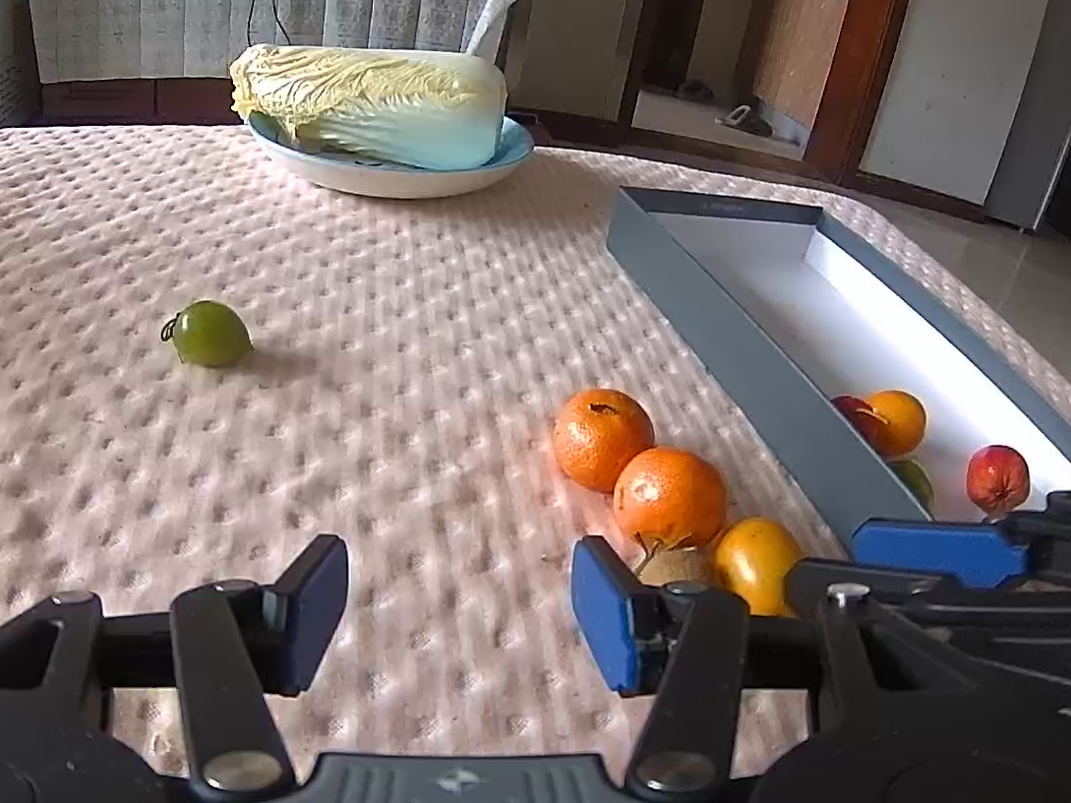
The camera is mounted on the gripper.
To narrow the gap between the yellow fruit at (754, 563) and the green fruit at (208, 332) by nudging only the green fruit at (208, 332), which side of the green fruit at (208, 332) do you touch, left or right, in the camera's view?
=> left
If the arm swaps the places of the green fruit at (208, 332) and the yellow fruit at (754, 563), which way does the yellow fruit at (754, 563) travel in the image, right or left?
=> left
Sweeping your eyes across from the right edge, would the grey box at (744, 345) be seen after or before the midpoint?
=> before
